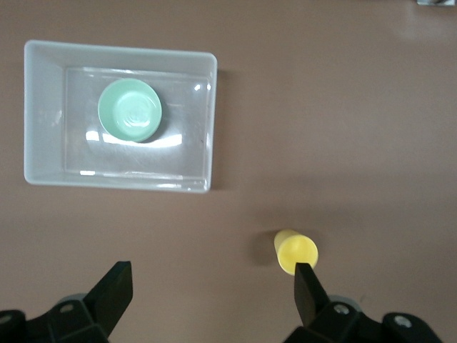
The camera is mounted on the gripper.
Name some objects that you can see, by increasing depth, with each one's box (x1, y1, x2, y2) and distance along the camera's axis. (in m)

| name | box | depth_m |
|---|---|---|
| yellow cup | [274, 229, 318, 275] | 0.524 |
| clear plastic bin | [24, 41, 217, 192] | 0.565 |
| mint green bowl | [98, 79, 162, 142] | 0.566 |

